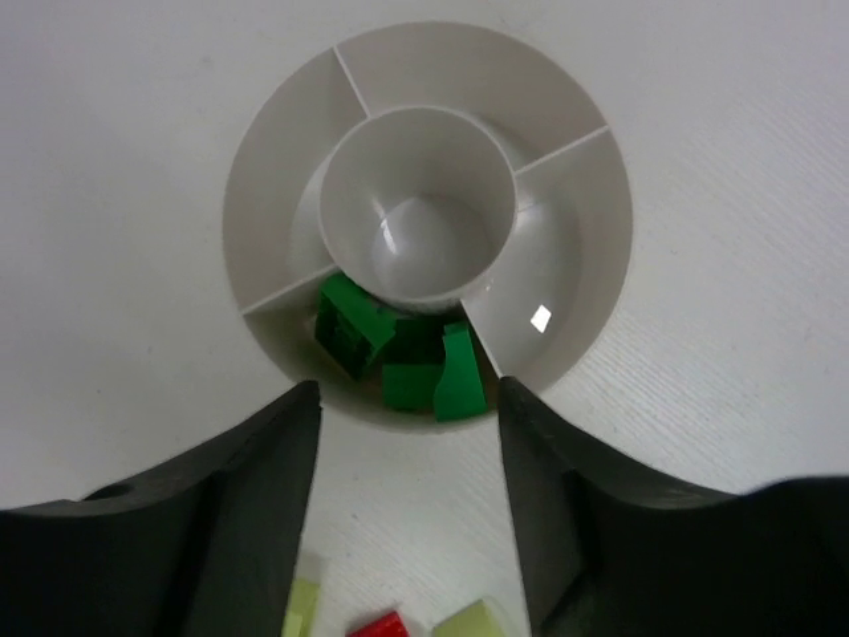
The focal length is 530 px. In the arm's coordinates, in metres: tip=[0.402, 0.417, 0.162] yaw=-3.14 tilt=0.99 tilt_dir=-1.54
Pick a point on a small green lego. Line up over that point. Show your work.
Small green lego: at (458, 398)
Going straight down, the gripper lands at: (420, 387)
Error right in the picture ~ 0.015 m
Error up in the picture ~ -0.004 m
Picture right, in the arm's axes = (cos(yaw), sin(yaw)) = (cos(-3.14), sin(-3.14)) = (-1.000, -0.002)
Picture up, in the arm's axes = (-sin(yaw), cos(yaw)) = (0.002, -1.000)
Move = error right * picture right + error up * picture up = 0.015 * (-1.000, -0.002) + (-0.004) * (0.002, -1.000) = (-0.015, 0.004) m
Target = tip + move = (0.402, 0.417) + (-0.015, 0.004) = (0.387, 0.421) m
Distance to move = sqrt((-0.015)**2 + 0.004**2) = 0.016 m
Lined up before moving (within 0.02 m)? 0.016 < 0.02, so yes
